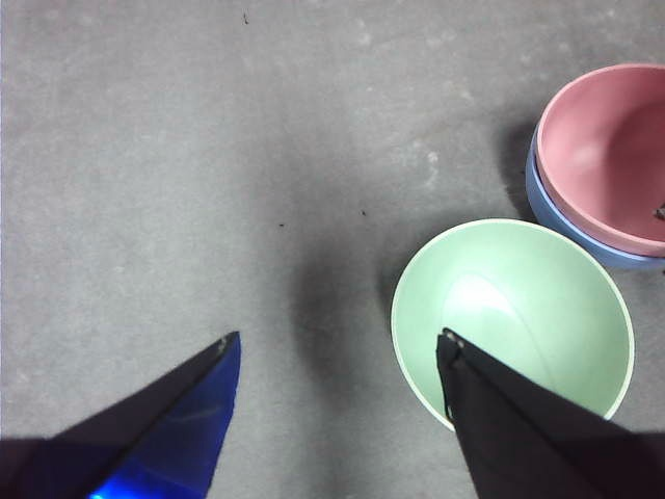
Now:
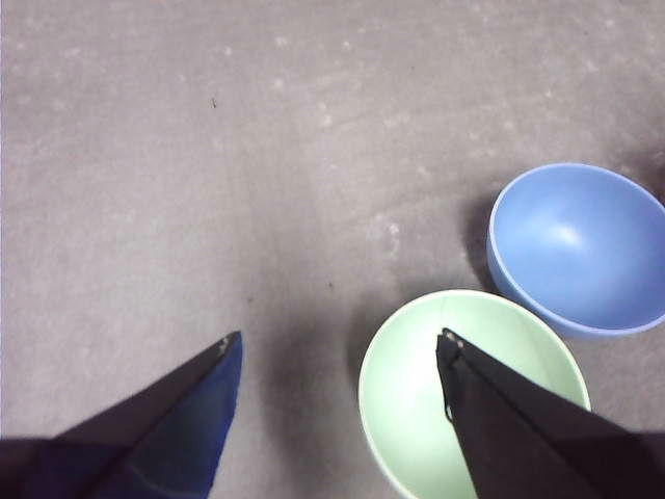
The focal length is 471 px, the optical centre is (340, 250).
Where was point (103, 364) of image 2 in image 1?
[137, 282]
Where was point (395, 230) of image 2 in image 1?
[434, 158]
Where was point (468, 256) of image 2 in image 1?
[510, 186]
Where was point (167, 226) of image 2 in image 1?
[198, 147]
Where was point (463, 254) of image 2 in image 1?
[506, 184]
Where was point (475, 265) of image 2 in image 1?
[517, 196]
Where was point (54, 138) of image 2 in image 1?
[83, 55]
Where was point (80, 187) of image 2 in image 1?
[111, 106]
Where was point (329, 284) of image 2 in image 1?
[363, 212]
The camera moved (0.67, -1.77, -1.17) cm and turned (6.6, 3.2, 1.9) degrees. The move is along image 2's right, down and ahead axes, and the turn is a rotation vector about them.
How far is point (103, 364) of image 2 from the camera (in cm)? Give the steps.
In image 1: (137, 282)
Lens distortion: small
Without the rotation = (137, 282) rotated by (-6.6, -3.2, -1.9) degrees = (104, 346)
Disparity in y = 346 - 364 = -18 px
Pixels from centre = 346 - 250 = 96 px
Depth = (focal length * move down - pixels from centre * move ahead) / disparity = (471 * (-1.77) - 96 * (-1.17)) / (-18) = (-833.67 - (-112.32)) / (-18) = -721.35 / (-18) = 40.1 cm
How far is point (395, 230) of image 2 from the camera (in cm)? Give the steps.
In image 1: (434, 158)
Lens distortion: small
Without the rotation = (434, 158) rotated by (-6.6, -3.2, -1.9) degrees = (404, 211)
Disparity in y = 211 - 230 = -19 px
Pixels from centre = 211 - 250 = -39 px
Depth = (focal length * move down - pixels from centre * move ahead) / disparity = (471 * (-1.77) - (-39) * (-1.17)) / (-19) = (-833.67 - 45.63) / (-19) = -879.3 / (-19) = 46.3 cm
